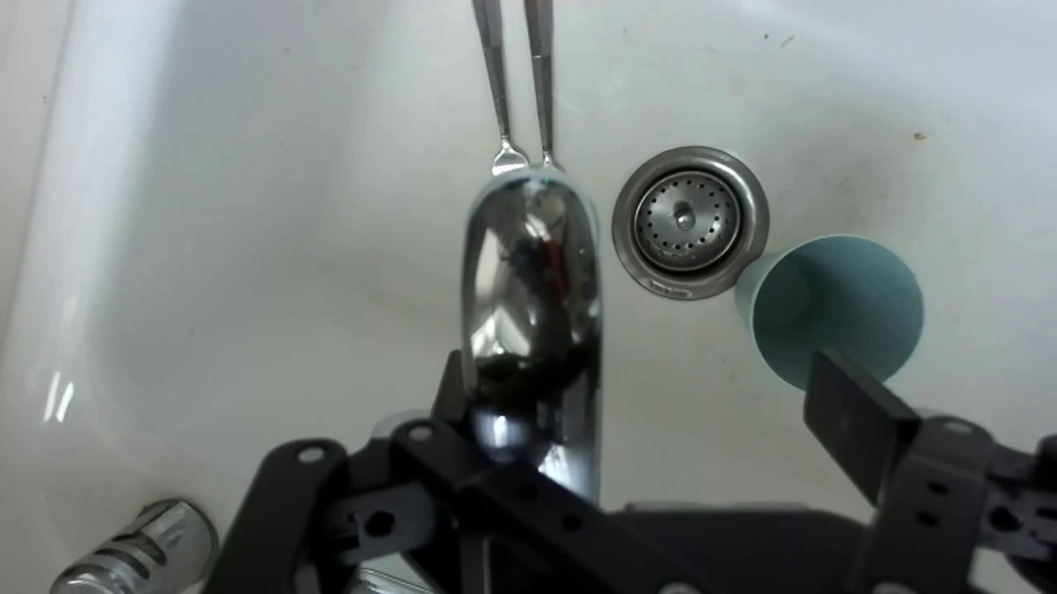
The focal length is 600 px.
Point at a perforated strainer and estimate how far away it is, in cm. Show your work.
Position in the image: (688, 215)
Edge pixels: (634, 221), (740, 221)
Apparent size = 740 - 634 = 106 px
Real size: about 7.9 cm
Depth = focal length * real size / apparent size = 600 * 7.9 / 106 = 44.7 cm
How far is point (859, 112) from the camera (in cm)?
43.0
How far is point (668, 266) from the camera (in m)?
0.473
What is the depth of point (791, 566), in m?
0.084
